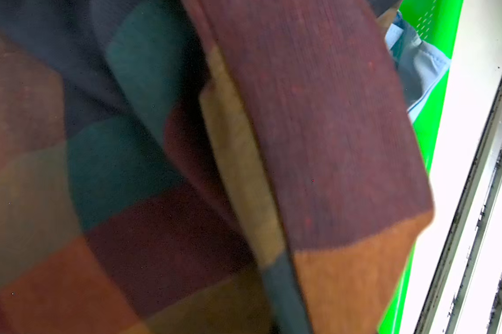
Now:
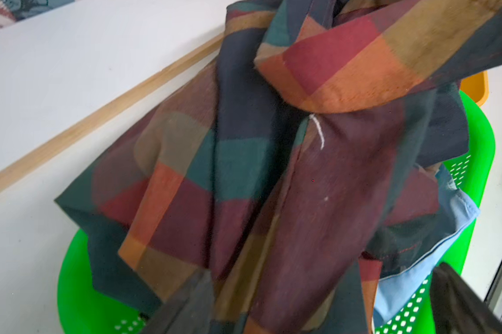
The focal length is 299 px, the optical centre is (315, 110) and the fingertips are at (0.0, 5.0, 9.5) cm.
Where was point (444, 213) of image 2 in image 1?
[408, 75]
